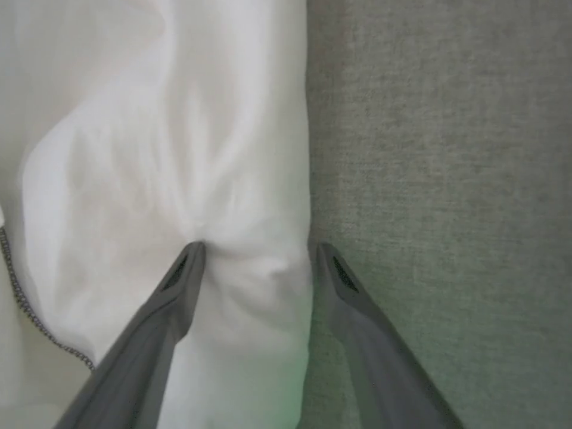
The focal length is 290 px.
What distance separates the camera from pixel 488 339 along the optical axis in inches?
3.76

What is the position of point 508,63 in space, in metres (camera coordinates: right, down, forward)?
(0.071, -0.048, 0.096)

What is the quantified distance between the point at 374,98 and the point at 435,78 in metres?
0.02

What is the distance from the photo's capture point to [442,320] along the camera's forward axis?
0.10 metres

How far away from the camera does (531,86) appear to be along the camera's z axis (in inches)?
3.71

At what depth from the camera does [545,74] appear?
0.306 feet

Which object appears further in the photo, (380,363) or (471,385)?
(471,385)

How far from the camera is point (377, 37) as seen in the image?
0.10 meters

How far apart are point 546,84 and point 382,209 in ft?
0.20

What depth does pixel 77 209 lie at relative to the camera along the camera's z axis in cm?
11.5

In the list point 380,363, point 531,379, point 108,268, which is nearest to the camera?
point 380,363

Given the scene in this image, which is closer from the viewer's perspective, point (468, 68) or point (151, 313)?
point (151, 313)

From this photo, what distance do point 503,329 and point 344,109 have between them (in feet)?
0.28

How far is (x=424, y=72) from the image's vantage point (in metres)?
0.10

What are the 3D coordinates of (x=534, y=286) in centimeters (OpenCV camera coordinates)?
(7.5, 2.2, 9.2)

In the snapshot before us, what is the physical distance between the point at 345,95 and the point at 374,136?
1.8 centimetres

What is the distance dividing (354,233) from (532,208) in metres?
0.05

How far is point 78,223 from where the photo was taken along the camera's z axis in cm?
11.6

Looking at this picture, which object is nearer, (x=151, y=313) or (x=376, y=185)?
(x=151, y=313)

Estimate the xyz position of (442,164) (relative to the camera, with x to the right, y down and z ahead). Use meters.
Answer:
(0.051, -0.016, 0.100)

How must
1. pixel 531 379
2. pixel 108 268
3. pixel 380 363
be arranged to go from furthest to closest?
pixel 108 268, pixel 531 379, pixel 380 363

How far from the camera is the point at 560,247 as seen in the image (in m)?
0.09

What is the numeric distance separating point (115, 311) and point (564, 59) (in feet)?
0.59
